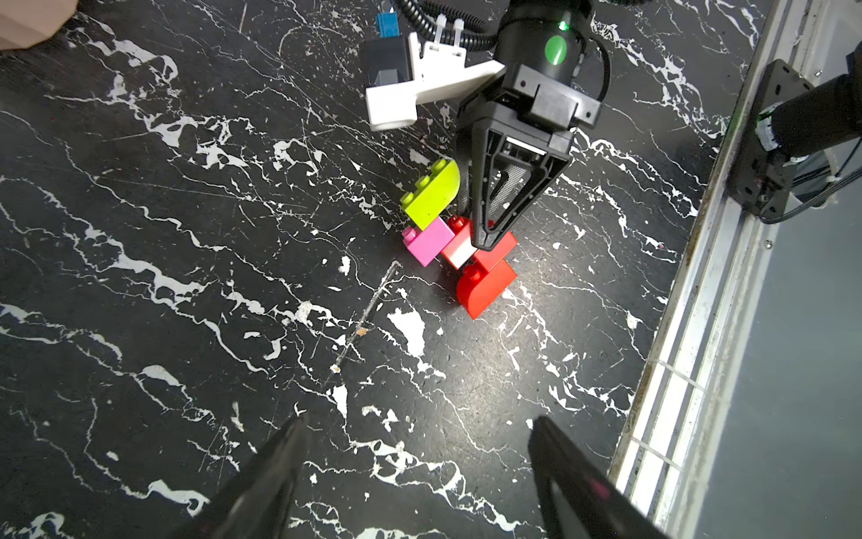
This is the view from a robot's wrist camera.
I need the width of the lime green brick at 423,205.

~2.7 cm

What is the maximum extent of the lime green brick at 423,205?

~4.8 cm

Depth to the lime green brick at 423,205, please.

~21.4 cm

